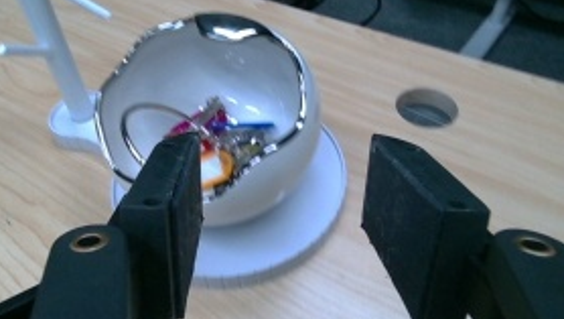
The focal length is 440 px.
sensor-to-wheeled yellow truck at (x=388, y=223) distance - Not in this picture
distance from point (x=124, y=29) to the bowl at (x=226, y=149) - 25.7 centimetres
point (x=423, y=277)–point (x=388, y=293) distance - 20.3 centimetres
